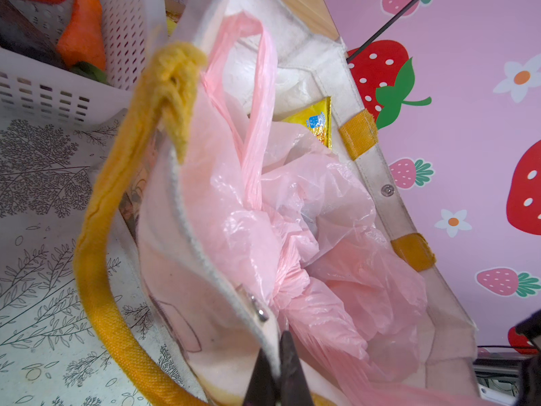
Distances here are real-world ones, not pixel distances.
[request] What's the straight distance from pixel (x=424, y=121) over to pixel (x=528, y=22)? Roughly is fine.
[reply] 17 centimetres
[request] What's the straight distance from pixel (x=63, y=257) over to pixel (x=531, y=308)? Roughly is fine.
[reply] 78 centimetres
[request] What's the straight distance from pixel (x=534, y=31) over to pixel (x=408, y=141)? Roughly is fine.
[reply] 21 centimetres
[request] Find which of pixel (x=408, y=141) and pixel (x=63, y=257) lies farther from the camera.
[reply] pixel (x=408, y=141)
[request] Tell me which of pixel (x=528, y=22) and pixel (x=358, y=133) is more distant from the lens.
[reply] pixel (x=528, y=22)
[request] Can you tell how far pixel (x=531, y=308) is from the camera? Roughly is fine.
[reply] 44 centimetres
